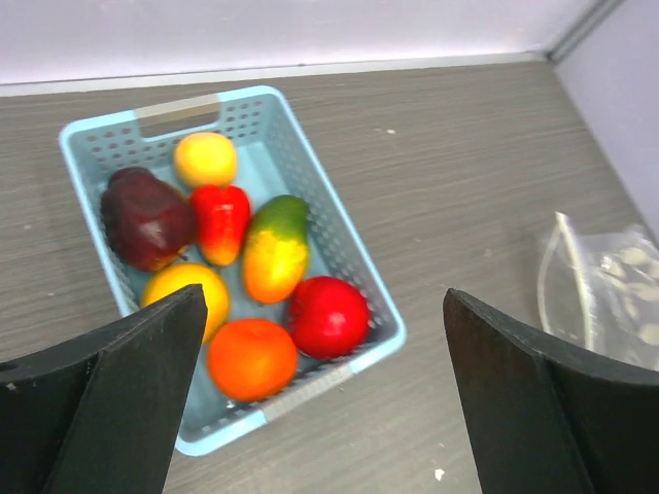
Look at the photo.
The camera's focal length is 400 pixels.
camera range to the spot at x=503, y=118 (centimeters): 64
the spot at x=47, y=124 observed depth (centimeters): 43
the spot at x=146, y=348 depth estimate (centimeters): 10
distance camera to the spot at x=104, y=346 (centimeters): 9
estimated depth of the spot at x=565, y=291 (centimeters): 50
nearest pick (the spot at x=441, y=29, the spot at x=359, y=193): spot at x=359, y=193
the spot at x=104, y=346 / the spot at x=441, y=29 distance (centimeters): 67
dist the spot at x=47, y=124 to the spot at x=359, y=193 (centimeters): 35
